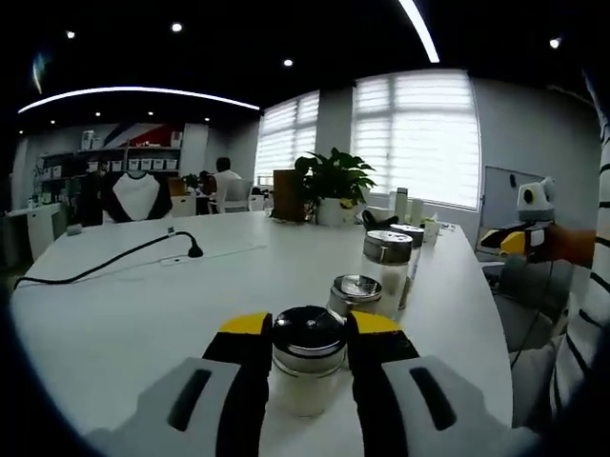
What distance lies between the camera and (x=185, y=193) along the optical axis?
237.0 centimetres

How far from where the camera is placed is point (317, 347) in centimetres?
8.8

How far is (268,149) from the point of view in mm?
3851

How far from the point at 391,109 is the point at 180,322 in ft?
9.165

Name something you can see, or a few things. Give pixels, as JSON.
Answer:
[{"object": "white table", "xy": [123, 314]}, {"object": "short black-lidded glass seasoning bottle", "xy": [308, 367]}]

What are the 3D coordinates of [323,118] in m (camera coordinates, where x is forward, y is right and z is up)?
(2.799, 0.185, 1.670)

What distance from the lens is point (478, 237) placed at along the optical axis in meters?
1.434

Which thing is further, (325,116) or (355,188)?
(325,116)

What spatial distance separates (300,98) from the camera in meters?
3.177

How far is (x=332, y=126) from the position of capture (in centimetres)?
271.0

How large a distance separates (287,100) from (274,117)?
0.507 metres

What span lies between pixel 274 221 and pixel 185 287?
2.225 ft

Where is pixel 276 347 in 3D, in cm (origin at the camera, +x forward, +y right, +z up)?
(9.1, -1.8, -6.4)

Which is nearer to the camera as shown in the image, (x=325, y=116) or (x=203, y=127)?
(x=325, y=116)

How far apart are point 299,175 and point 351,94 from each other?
2.346 meters

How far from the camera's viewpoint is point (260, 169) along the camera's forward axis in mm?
4041

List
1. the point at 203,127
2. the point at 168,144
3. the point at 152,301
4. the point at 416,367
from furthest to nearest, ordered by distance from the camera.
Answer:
the point at 203,127
the point at 168,144
the point at 152,301
the point at 416,367

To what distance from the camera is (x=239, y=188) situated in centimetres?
251.2
